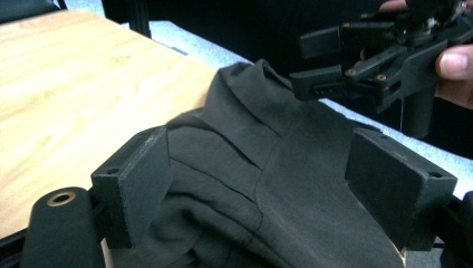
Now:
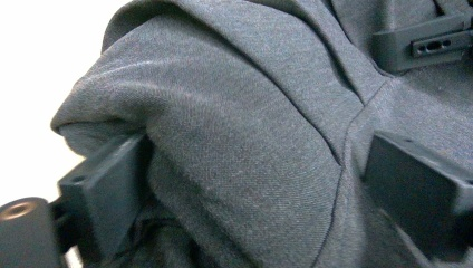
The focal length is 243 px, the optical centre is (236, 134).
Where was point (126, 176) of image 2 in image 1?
on the gripper
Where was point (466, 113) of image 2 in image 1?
[311, 154]
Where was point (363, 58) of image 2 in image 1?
[251, 136]
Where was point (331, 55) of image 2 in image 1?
[230, 142]
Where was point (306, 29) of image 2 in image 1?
[213, 134]
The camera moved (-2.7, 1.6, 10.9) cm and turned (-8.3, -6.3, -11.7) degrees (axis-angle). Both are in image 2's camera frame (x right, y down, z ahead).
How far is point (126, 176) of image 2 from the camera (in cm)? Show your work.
In image 1: it moves with the camera, so can't triangulate
Depth ≈ 6.8 cm
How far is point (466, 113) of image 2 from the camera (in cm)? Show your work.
In image 1: (311, 154)
Lens distortion: small
Without the rotation = (311, 154) rotated by (8.3, 6.3, 11.7) degrees = (338, 137)
Disparity in x = 338 - 466 = -128 px
Pixels from centre = 338 - 236 = 102 px
Depth = (focal length * move right - pixels from centre * move ahead) / disparity = (243 * (-2.7) - 102 * 10.9) / (-128) = (-656.1 - 1111.8) / (-128) = -1767.9 / (-128) = 13.8 cm
